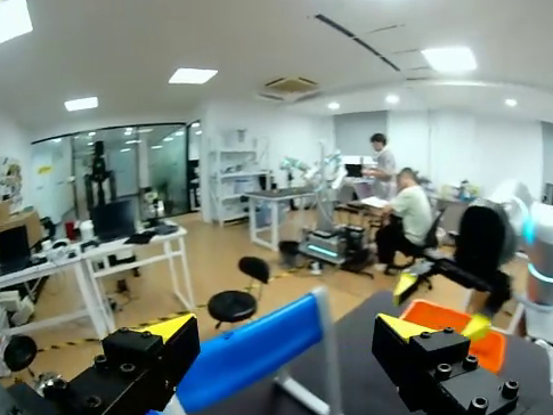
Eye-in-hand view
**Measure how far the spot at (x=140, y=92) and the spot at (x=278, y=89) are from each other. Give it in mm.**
It's about 2548 millimetres.

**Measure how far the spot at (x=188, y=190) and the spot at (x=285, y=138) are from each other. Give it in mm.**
It's about 2634 millimetres.

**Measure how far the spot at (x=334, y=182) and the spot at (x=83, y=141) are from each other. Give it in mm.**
It's about 5228 millimetres.

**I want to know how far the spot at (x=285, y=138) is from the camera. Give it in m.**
Depth: 5.551 metres.

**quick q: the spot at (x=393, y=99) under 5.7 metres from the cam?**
Yes.

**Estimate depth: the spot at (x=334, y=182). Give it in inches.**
The spot at (x=334, y=182) sits about 123.5 inches away.

